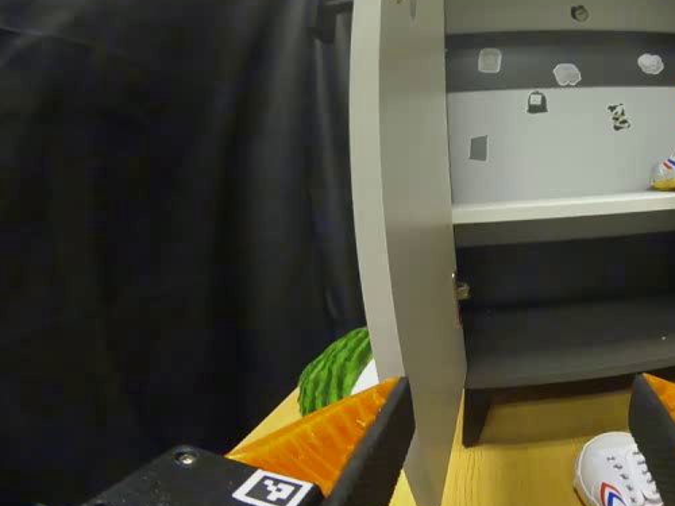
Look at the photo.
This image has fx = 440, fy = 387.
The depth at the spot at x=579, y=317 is 50.5 centimeters.
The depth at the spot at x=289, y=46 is 94.4 centimeters.
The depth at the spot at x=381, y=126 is 17.8 centimeters.
